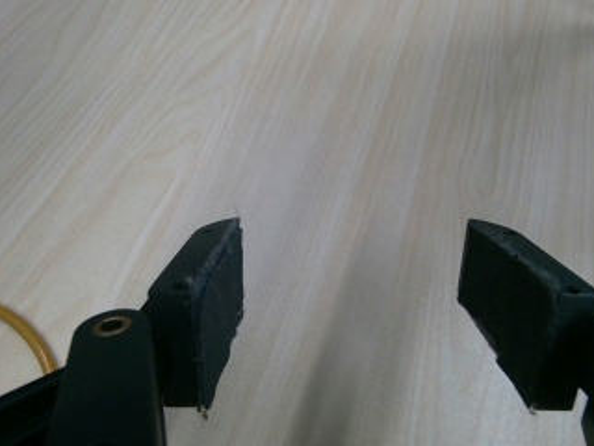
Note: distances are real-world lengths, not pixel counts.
How much distance lies between the spot at pixel (58,227) and the spot at pixel (270,313), point to point? Round it.
12 cm

How much distance lies between the spot at pixel (498,255) and the spot at pixel (309,149), point to point? Round it.
15 cm

How much distance lies between the spot at pixel (567,264) and the spot at pixel (361,138), point to point? Round it.
12 cm

Tell me the distance from the viewpoint to the spot at pixel (58,227). Round it.
21 cm

Estimate the distance from the camera to the spot at pixel (567,264). Round it.
18 cm

the depth at the spot at pixel (294,235)? Round it.
20 cm

how much behind the spot at pixel (498,255) is the spot at pixel (270,313)
Round it.
10 cm

Find the depth of the spot at pixel (361,138). Round it.
23 cm

